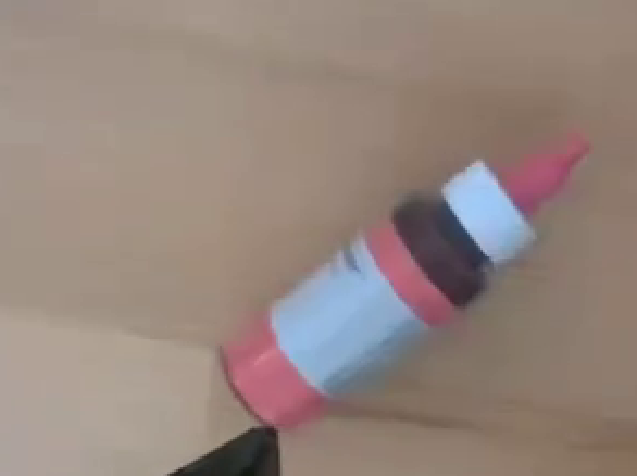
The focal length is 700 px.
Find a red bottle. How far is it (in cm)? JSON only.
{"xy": [383, 283], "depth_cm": 19.7}
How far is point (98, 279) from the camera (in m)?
0.229
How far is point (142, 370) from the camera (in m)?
0.240
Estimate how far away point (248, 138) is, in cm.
21.4
